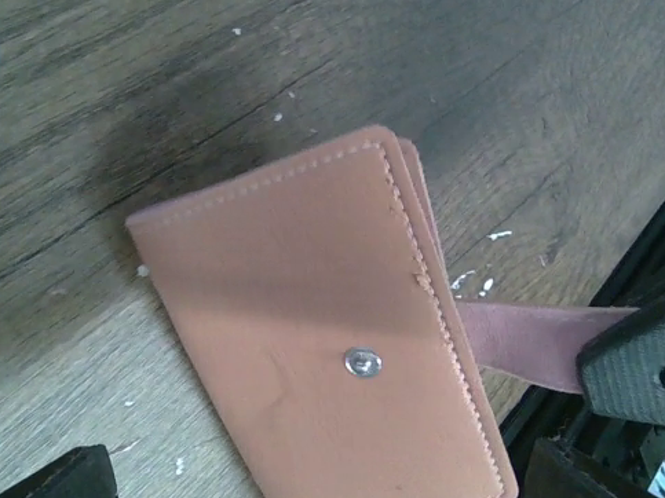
Prompt: Please tell me the depth of the card holder seen at (313, 344) as seen from the camera. [centimeters] Roughly is fine. Don't use digits.
Response: Thirteen centimetres

Prompt: What's the camera depth reading for point (79, 63)? [centimeters] Roughly is fine. Don't use digits.
Response: Fourteen centimetres

Prompt: Find the real distance, not the image one, between the card holder seen at (313, 344) and point (32, 88). [centimeters] Roughly is fine. Don't use digits.
Response: Nine centimetres

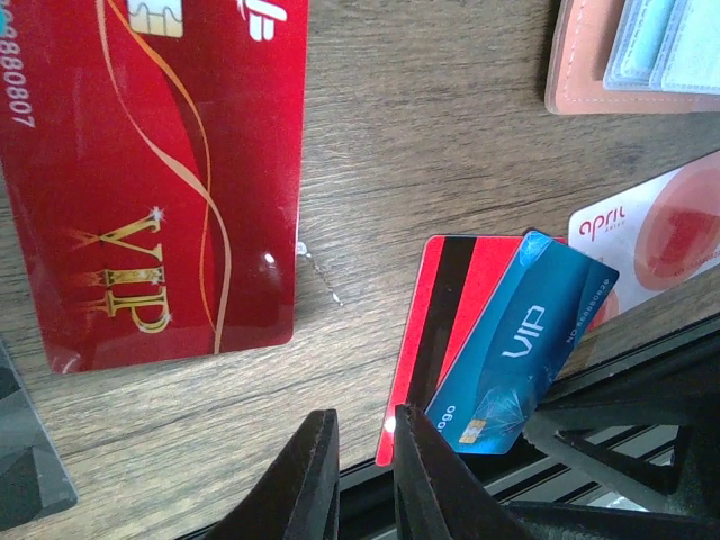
Prompt: Please tell me the depth of point (24, 120) as seen from the camera. [centimeters] Roughly is fine. Don't use digits.
Response: Seven centimetres

Prompt: What's the camera depth reading for point (565, 89)? [centimeters] Roughly is fine. Don't use digits.
Response: Eleven centimetres

Prompt: Find the real distance, not the image one, between the blue card seen at (518, 349) and the red striped card seen at (450, 303). [centimeters] Roughly is fine. Don't use digits.
Response: Four centimetres

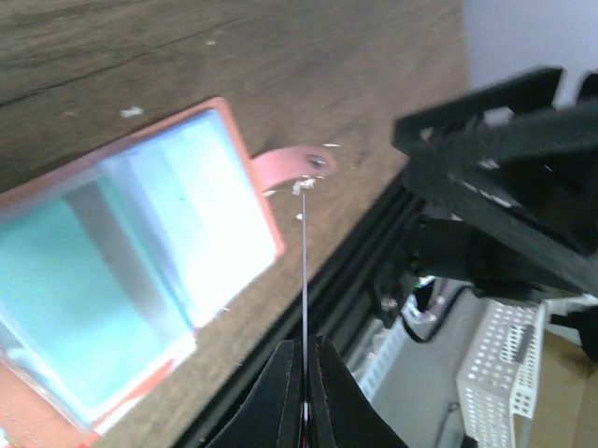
Prompt: Please tell me the depth of the table seen at (281, 56) as seen from the camera. [centimeters] Roughly is fine. Don't use digits.
Response: Twenty-three centimetres

Prompt: What's the camera depth reading for point (315, 351)? [centimeters] Roughly is fine. Don't use digits.
Response: Eight centimetres

Prompt: Find the real distance, not the image one, between point (315, 351) and the open card holder seen at (245, 159). [centimeters] Roughly is fine. Don't use digits.
Response: Fifteen centimetres

